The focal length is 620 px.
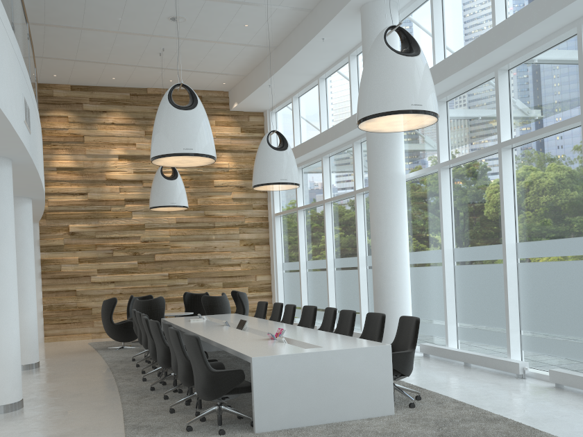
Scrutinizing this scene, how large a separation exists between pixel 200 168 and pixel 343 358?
11903 mm

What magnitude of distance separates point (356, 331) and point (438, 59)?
18.8ft

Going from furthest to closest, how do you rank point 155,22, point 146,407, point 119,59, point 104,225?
point 104,225
point 119,59
point 155,22
point 146,407

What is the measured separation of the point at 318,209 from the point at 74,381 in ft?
25.3

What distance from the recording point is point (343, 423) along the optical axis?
19.5ft

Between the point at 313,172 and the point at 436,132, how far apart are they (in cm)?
561

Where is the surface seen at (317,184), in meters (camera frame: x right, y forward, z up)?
(0.64, 15.35, 0.84)

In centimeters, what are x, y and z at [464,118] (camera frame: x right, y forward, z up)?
(271, 982, 156)

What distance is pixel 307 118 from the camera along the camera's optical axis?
1591 cm

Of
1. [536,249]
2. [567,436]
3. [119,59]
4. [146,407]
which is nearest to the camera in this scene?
[567,436]

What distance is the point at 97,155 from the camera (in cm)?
1650

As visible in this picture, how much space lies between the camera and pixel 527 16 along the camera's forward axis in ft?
24.9

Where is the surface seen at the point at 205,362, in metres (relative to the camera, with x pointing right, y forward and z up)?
(-0.83, 5.79, -1.38)

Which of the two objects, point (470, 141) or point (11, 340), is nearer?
point (11, 340)

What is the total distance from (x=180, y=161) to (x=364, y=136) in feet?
17.8

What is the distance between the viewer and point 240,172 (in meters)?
17.6

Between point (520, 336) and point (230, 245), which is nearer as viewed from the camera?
point (520, 336)

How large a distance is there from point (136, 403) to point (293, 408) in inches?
97.3

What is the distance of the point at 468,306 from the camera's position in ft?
31.8

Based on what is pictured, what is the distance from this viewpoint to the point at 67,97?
1639cm

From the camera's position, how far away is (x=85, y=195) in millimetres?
16298

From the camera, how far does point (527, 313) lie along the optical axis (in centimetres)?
836
